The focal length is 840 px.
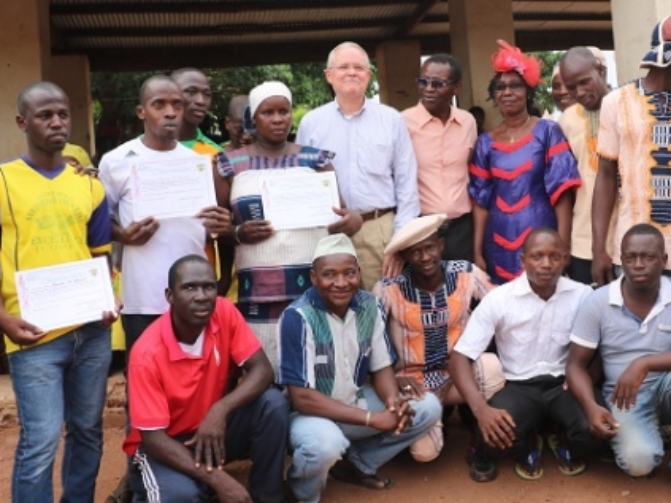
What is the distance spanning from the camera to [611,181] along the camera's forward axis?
3972 mm

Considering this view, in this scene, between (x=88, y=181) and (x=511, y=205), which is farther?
(x=511, y=205)

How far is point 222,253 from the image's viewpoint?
164 inches

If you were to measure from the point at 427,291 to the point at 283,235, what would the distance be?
788 mm

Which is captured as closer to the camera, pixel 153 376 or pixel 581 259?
pixel 153 376

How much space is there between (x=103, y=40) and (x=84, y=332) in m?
8.99

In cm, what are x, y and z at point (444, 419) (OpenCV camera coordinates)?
(60, 91, 457)

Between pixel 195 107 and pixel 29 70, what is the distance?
454 centimetres

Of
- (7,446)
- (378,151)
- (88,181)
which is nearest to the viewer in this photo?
(88,181)

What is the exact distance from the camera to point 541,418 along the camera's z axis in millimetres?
3963

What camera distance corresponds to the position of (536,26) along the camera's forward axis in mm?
12979

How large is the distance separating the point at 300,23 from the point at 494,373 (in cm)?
836

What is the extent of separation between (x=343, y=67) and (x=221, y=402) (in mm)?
1734

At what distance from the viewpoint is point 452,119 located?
4395 millimetres

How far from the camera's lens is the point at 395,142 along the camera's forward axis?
4212mm

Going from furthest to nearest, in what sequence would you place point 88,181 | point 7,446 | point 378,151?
point 7,446 → point 378,151 → point 88,181

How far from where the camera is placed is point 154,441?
11.2 feet

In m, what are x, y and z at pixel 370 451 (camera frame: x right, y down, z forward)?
(0.17, 0.95, 4.01)

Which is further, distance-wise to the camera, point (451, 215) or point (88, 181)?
point (451, 215)

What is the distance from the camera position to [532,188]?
4.21 meters

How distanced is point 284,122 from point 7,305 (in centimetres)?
143

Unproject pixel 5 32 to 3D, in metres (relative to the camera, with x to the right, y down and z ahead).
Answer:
(-3.06, -2.04, 8.03)

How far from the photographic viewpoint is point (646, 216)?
12.6 feet
